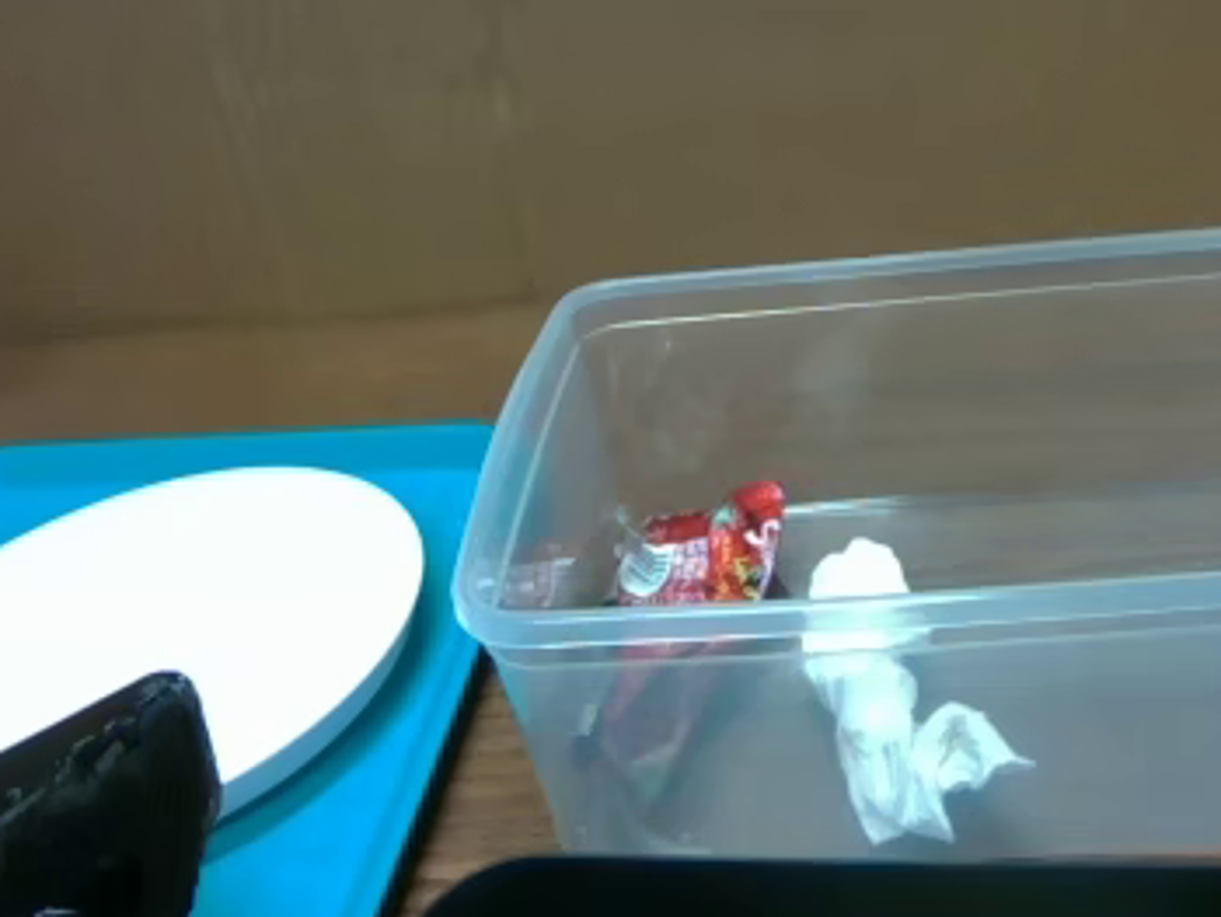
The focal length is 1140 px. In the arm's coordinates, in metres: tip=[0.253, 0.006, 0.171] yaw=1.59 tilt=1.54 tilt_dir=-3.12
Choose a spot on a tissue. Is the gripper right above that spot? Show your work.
Tissue: pixel (915, 761)
Spot straight below the gripper: below the picture
Error right in the picture ~ 0.028 m
Error up in the picture ~ 0.133 m
Picture right, in the arm's axes = (cos(yaw), sin(yaw)) = (cos(1.59), sin(1.59)) = (-0.019, 1.000)
Picture up, in the arm's axes = (-sin(yaw), cos(yaw)) = (-1.000, -0.019)
Move = error right * picture right + error up * picture up = 0.028 * (-0.019, 1.000) + 0.133 * (-1.000, -0.019) = (-0.134, 0.025) m
Target = tip + move = (0.253, 0.006) + (-0.134, 0.025) = (0.119, 0.031) m
Length of the move = sqrt((-0.134)**2 + 0.025**2) = 0.136 m
Lined up (within 0.02 m)? 0.136 >= 0.02, so no
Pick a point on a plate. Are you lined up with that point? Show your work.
Plate: pixel (235, 577)
Spot straight below the gripper: below the picture
Error right in the picture ~ -0.212 m
Error up in the picture ~ 0.267 m
Picture right, in the arm's axes = (cos(yaw), sin(yaw)) = (cos(1.59), sin(1.59)) = (-0.019, 1.000)
Picture up, in the arm's axes = (-sin(yaw), cos(yaw)) = (-1.000, -0.019)
Move = error right * picture right + error up * picture up = -0.212 * (-0.019, 1.000) + 0.267 * (-1.000, -0.019) = (-0.263, -0.217) m
Target = tip + move = (0.253, 0.006) + (-0.263, -0.217) = (-0.010, -0.211) m
Length of the move = sqrt((-0.263)**2 + (-0.217)**2) = 0.341 m
Lined up (within 0.02 m)? 0.341 >= 0.02, so no
